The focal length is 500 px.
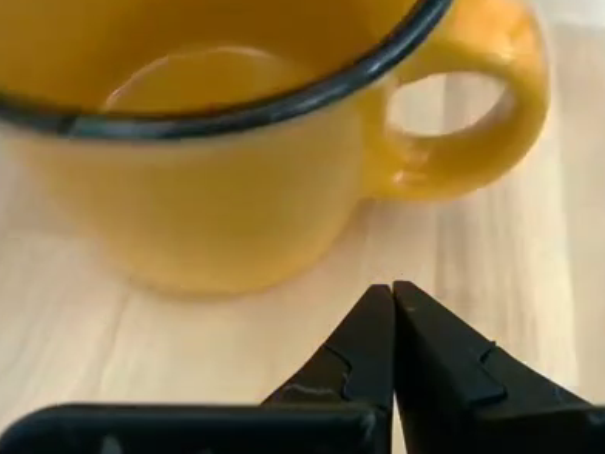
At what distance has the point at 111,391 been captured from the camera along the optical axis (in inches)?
5.75

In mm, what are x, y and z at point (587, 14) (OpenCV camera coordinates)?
(140, -104, 235)

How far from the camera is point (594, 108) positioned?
0.685 ft

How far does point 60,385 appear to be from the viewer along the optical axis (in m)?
0.146

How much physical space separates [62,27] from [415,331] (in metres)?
0.126

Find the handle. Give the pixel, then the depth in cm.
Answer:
[468,96], 20.4 cm

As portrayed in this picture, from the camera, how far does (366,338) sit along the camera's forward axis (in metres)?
0.078

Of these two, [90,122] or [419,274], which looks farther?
[419,274]

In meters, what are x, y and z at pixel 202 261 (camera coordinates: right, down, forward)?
(-0.025, 0.009, 0.130)

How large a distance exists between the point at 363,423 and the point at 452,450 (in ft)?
0.111

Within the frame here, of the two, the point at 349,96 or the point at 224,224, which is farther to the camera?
the point at 224,224

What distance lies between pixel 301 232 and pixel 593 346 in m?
0.107

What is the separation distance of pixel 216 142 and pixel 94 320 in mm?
98

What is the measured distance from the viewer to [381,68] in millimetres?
83

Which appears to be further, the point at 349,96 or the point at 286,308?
the point at 286,308

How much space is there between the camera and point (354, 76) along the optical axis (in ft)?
0.266

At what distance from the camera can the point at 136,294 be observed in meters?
0.160

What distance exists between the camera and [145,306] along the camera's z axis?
0.158m
